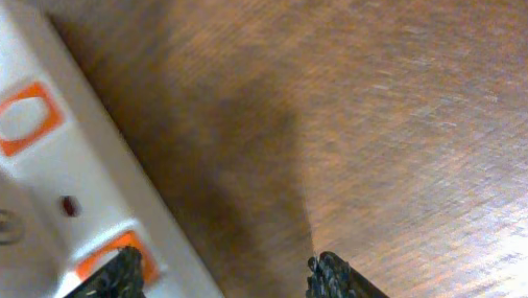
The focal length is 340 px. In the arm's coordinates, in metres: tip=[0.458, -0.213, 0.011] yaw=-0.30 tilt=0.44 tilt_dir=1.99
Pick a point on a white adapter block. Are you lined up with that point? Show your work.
White adapter block: pixel (3, 110)
Going straight down, the gripper lands at: (247, 242)
Gap right in the image ~ -0.073 m
Gap up in the image ~ 0.043 m
Image right, in the arm's axes = (cos(yaw), sin(yaw)) = (cos(-0.30), sin(-0.30)) = (0.955, -0.296)
Image up, in the arm's axes = (-sin(yaw), cos(yaw)) = (0.296, 0.955)
Move = gap right * image right + gap up * image up = -0.073 * (0.955, -0.296) + 0.043 * (0.296, 0.955) = (-0.057, 0.063) m
Target = tip + move = (0.458, -0.213) + (-0.057, 0.063) = (0.401, -0.150) m
Length of the move = sqrt((-0.057)**2 + 0.063**2) = 0.085 m
Lined up (within 0.02 m)? 0.085 >= 0.02, so no
